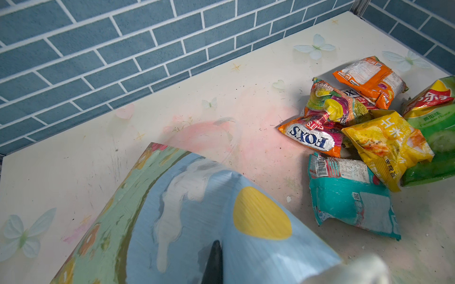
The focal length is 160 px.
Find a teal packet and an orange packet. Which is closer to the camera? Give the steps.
Teal packet: at (349, 194), depth ≈ 27.2 cm
Orange packet: at (367, 75), depth ≈ 37.0 cm
Depths: 27.2 < 37.0
Closer: teal packet
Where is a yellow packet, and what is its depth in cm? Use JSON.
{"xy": [391, 145], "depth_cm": 27.4}
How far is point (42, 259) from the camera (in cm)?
30.6
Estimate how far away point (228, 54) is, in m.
0.497
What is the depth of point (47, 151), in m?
0.404
